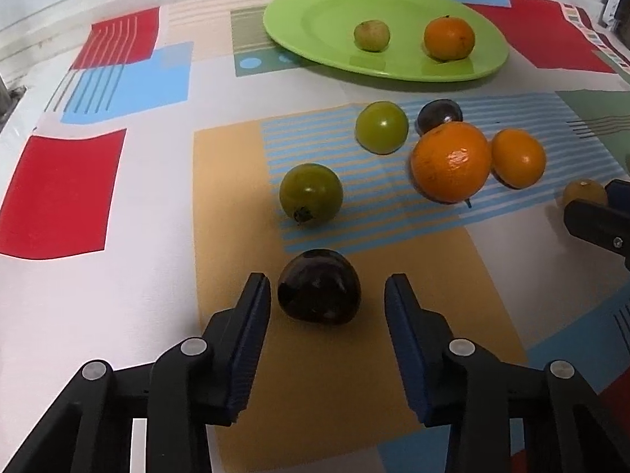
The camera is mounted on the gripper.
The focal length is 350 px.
The side of the image the green plate located at (313, 21) must move toward to reach the orange located at (451, 159) is the right.
The photo shows the orange located at (451, 159), relative to the dark round fruit located at (320, 288), on the right.
With the orange located at (451, 159) as reference, camera depth of the green plate located at (313, 21): farther.
Pushing the dark round fruit located at (320, 288) to the green plate located at (313, 21) moves it, in depth from the camera, farther
